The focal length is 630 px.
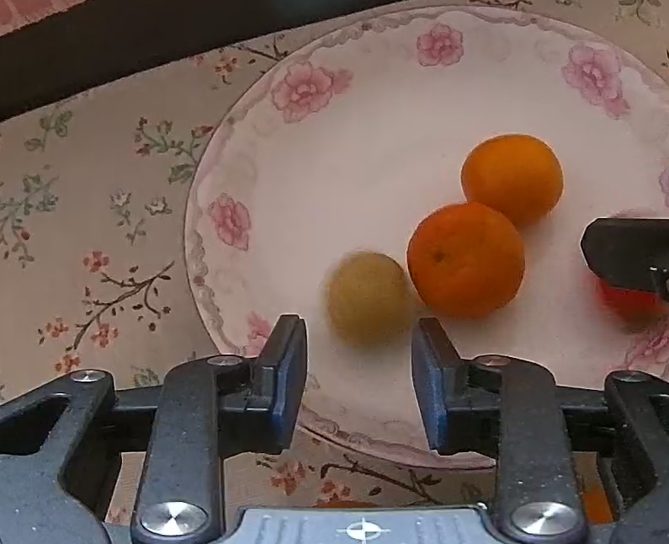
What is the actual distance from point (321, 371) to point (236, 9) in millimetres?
184

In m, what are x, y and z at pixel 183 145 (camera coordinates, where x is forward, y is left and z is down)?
(0.271, 0.068, -0.055)

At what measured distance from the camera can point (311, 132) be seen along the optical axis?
24.2 cm

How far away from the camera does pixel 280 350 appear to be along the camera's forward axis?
0.127 m

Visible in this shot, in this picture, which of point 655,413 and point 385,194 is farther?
point 385,194

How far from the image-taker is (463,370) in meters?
0.117

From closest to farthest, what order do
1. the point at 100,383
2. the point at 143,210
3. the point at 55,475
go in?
the point at 55,475 < the point at 100,383 < the point at 143,210

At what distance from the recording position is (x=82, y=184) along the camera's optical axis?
26.8cm

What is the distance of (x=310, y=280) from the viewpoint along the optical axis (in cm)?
21.7

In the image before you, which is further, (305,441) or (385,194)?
(385,194)

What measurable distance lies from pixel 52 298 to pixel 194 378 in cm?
16.1

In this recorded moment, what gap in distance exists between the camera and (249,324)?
19.5 cm

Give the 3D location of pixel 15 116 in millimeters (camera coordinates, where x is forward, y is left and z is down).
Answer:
(293, 169, -76)

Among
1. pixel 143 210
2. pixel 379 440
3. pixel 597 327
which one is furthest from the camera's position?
pixel 143 210

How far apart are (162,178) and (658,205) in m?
0.200

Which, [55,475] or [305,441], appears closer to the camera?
[55,475]

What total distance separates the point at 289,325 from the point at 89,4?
207 millimetres

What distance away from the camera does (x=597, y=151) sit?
0.223 m

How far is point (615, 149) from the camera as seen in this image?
0.218 metres

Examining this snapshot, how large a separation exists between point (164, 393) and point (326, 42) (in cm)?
18.3

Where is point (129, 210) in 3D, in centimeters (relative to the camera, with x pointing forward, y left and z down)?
(25.6, 8.7, -2.4)

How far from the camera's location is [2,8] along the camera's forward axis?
24.6 centimetres

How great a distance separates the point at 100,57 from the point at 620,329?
0.852 ft
